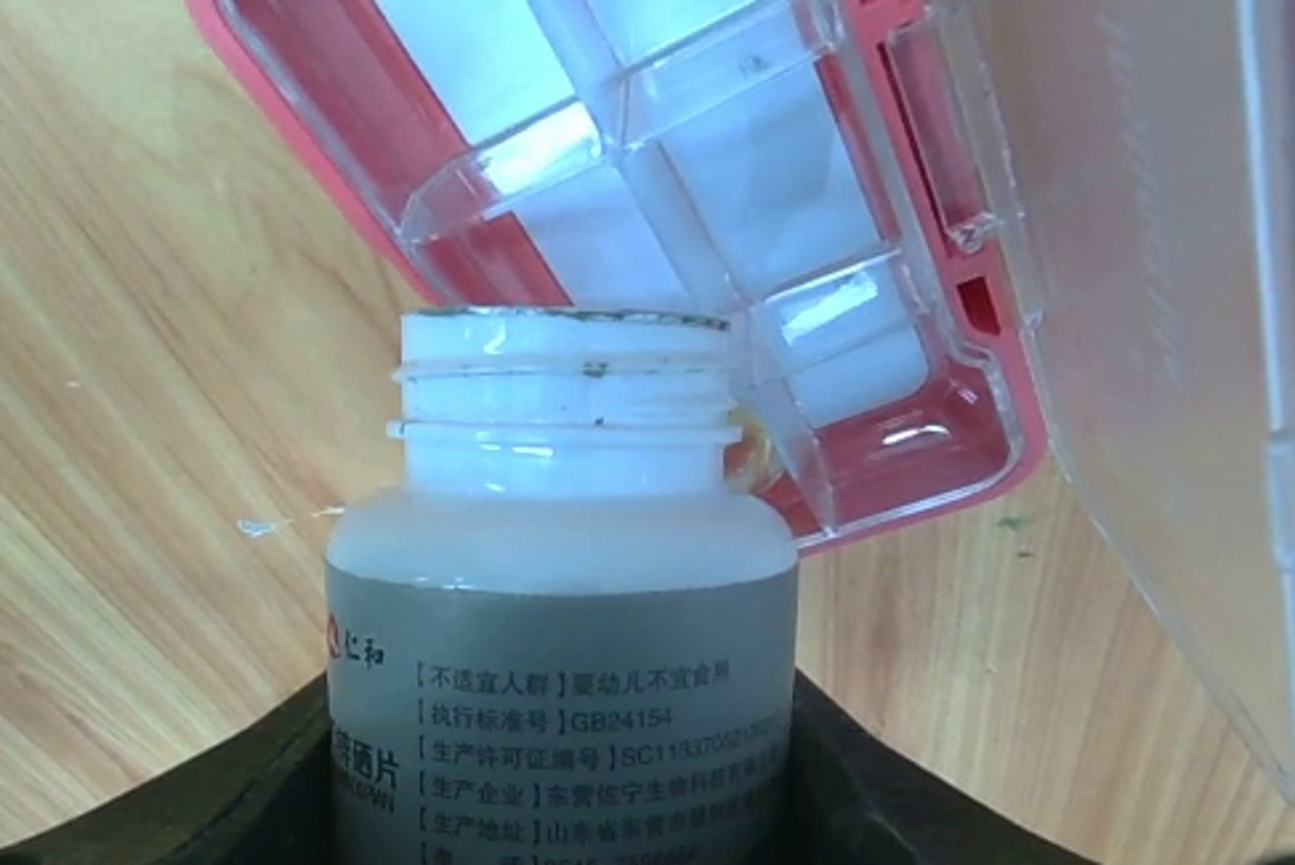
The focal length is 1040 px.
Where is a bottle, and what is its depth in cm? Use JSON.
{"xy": [559, 613], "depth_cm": 9.0}
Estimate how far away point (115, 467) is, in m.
0.177
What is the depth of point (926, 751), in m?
0.237
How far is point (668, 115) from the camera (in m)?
0.123
